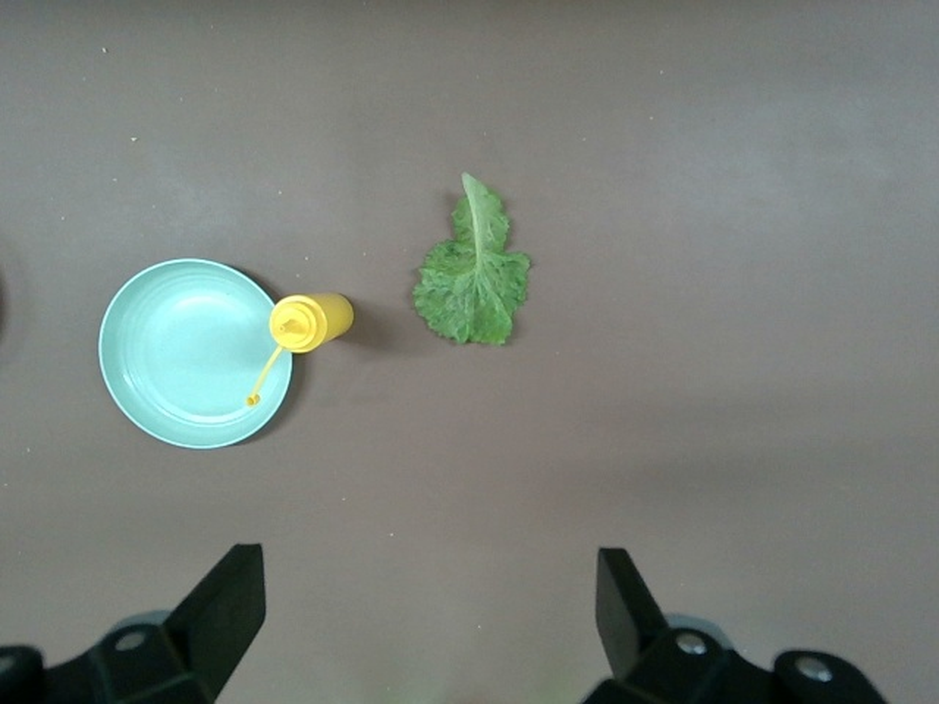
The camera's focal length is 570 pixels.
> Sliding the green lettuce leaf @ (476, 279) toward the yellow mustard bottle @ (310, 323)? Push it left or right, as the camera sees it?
left
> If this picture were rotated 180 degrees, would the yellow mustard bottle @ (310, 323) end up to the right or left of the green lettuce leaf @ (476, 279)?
right
